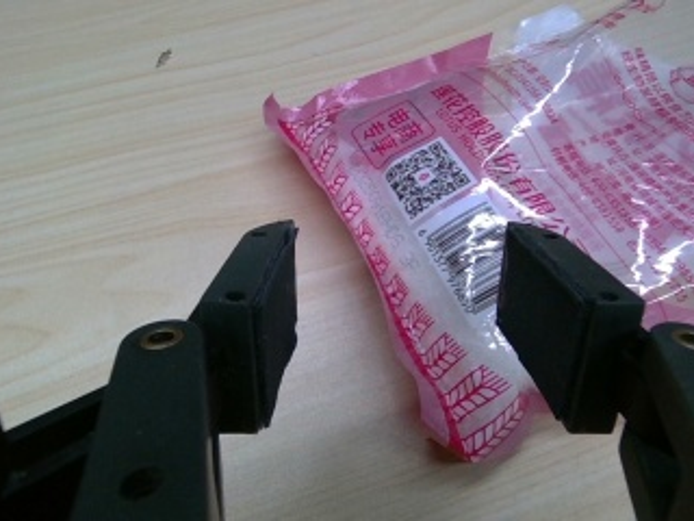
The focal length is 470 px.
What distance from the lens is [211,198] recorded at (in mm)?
188

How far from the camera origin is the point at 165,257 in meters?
0.174

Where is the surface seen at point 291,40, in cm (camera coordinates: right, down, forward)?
(-2.9, -11.5, 24.6)

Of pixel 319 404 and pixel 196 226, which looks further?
pixel 196 226

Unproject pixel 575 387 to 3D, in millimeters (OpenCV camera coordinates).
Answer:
(38, 21, 77)

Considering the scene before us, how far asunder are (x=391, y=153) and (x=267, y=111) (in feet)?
0.196

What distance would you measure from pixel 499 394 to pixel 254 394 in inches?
2.63

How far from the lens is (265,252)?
0.297ft

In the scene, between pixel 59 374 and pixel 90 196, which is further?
pixel 90 196

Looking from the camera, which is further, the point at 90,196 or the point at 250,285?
the point at 90,196

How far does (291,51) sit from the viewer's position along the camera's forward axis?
241 mm

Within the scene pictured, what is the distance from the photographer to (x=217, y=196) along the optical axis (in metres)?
0.189

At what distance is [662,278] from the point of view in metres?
0.121

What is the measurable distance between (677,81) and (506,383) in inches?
4.99

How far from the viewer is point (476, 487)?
4.90 inches

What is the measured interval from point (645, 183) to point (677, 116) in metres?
0.035

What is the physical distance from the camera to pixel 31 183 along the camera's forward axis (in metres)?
0.201

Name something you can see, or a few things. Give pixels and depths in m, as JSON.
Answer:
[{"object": "pink packet", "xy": [515, 205], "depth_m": 0.133}]
